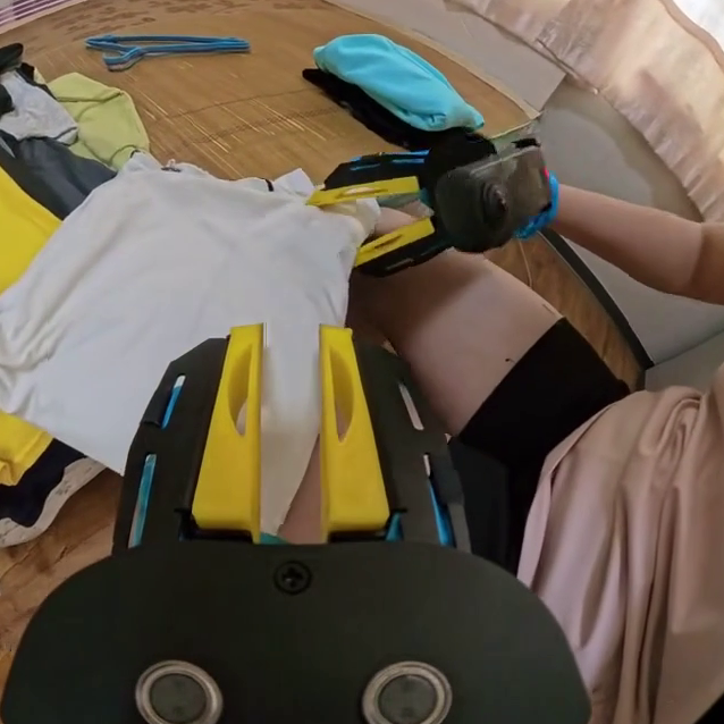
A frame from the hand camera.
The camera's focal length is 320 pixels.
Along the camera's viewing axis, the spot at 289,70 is 50 centimetres out.
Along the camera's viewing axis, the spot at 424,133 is 47 centimetres out.
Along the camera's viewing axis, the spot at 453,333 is 33 centimetres out.
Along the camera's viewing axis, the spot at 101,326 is 18 centimetres out.
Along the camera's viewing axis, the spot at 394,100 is 41 centimetres out.
